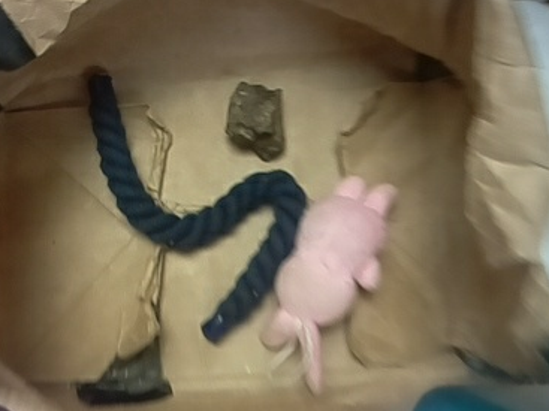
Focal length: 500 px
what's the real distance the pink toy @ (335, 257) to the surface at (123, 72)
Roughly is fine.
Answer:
15 cm.
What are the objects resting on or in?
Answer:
Creased brown paper, like the inside of a paper bag
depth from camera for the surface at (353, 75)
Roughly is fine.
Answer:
28 cm.
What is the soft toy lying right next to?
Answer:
The pink toy is lying right next to a dark blue rope.
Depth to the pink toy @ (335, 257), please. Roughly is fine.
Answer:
23 cm.
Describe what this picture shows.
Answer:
A dark blue twisted rope, a pink plush toy and a small dark brown lump lie on creased brown paper, in what looks like an open paper bag.
